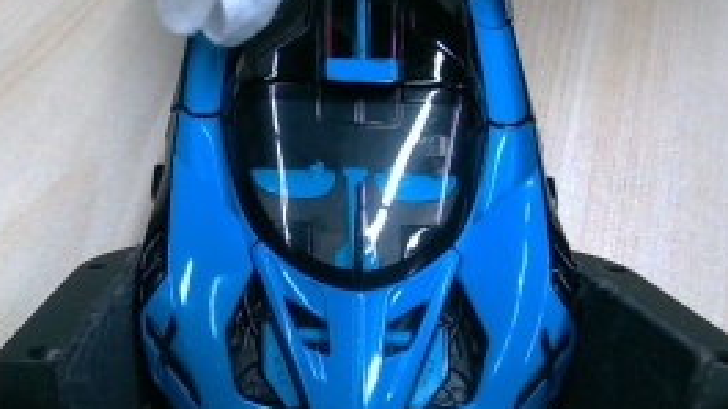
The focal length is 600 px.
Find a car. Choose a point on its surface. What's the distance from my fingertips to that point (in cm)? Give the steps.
Where the fingertips would meet: at (344, 287), depth: about 11.4 cm
Car: at (355, 325), depth: about 7.7 cm
Ahead = object depth - fingertip depth = 7.7 - 11.4 = -3.7 cm
Right of the fingertips: about -0.2 cm
Down from the fingertips: about 0.3 cm
Distance = sqrt(ahead^2 + right^2 + down^2) = sqrt((-3.7)^2 + (-0.2)^2 + 0.3^2) = 3.7 cm
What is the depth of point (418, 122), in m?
0.087
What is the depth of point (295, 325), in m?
0.078
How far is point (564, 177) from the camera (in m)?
0.128
